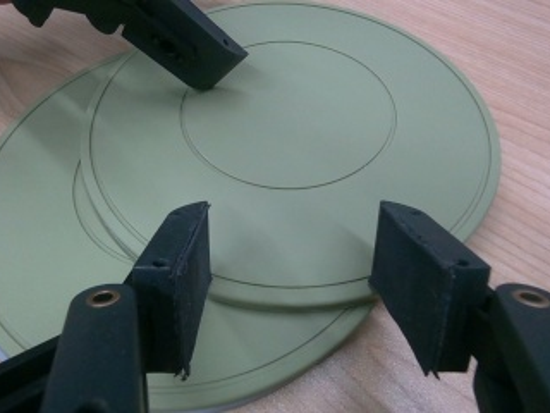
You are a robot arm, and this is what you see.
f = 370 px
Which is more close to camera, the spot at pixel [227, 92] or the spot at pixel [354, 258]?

The spot at pixel [354, 258], by the look of it.

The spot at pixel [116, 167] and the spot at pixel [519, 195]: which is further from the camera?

It would be the spot at pixel [519, 195].

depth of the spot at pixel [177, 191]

Close to 11.3 cm.

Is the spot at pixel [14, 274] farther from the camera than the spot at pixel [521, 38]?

no

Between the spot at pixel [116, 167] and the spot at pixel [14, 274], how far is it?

Around 4.3 cm, point to point.

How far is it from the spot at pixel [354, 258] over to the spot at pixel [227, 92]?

Around 8.6 cm.

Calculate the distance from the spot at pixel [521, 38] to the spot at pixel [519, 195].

roughly 10.3 cm

